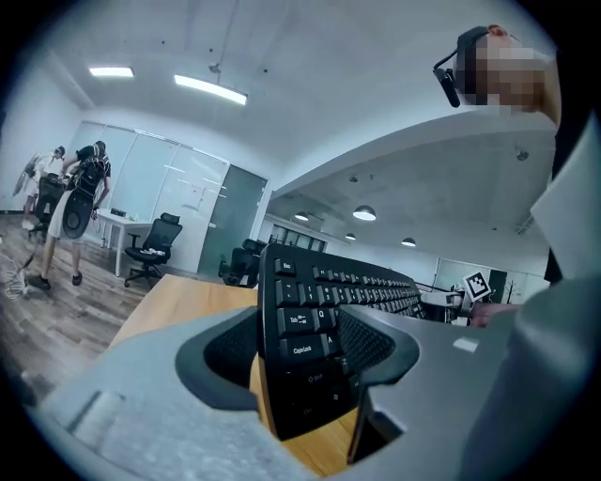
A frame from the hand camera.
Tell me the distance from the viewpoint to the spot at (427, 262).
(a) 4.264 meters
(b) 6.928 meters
a
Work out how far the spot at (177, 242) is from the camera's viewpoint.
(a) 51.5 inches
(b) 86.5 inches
b
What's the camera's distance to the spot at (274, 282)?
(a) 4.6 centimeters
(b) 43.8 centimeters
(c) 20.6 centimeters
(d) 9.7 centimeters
d
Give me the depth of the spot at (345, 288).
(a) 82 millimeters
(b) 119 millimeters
b
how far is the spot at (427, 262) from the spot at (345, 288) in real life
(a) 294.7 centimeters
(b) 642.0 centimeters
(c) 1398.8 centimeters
b
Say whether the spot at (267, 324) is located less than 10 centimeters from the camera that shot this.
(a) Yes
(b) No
a
